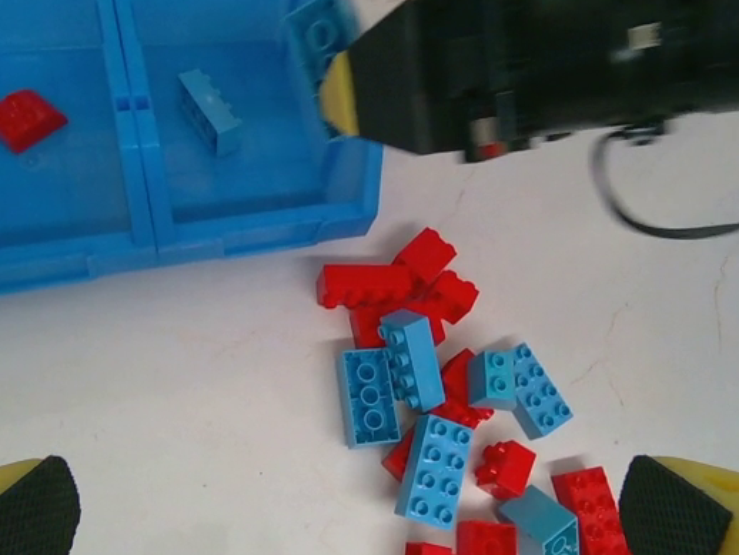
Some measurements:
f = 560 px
more distant of point x=487, y=124 / point x=210, y=96 = point x=210, y=96
depth order point x=284, y=13 vs point x=394, y=418 - farther = point x=284, y=13
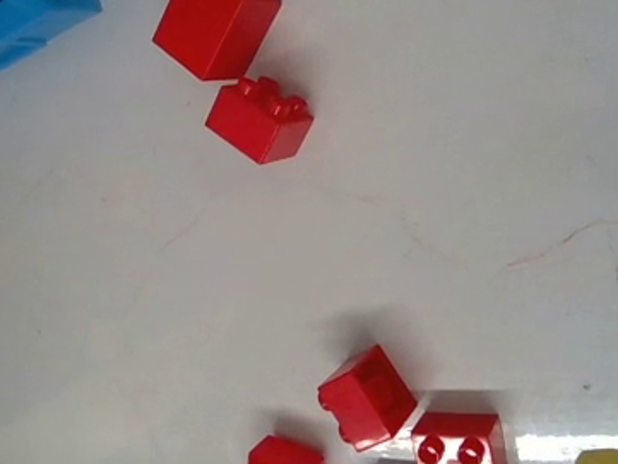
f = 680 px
more distant of point x=504, y=338 / point x=38, y=382 = point x=38, y=382
depth order point x=139, y=67 vs point x=500, y=48 - farther = point x=139, y=67
